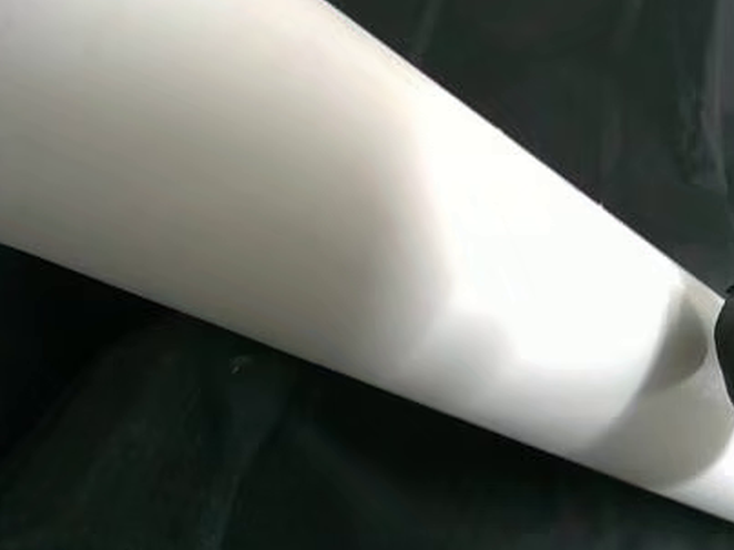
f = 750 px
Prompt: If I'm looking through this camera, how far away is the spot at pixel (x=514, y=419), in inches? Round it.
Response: 4 inches.

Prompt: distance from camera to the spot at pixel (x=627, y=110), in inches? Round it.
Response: 6 inches.

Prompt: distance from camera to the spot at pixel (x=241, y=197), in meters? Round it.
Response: 0.07 meters.

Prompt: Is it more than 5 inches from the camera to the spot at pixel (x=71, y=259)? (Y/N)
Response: N.

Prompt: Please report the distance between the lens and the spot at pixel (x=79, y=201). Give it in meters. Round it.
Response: 0.06 meters.

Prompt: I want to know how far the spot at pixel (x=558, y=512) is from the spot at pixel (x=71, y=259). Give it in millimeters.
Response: 87 millimeters.

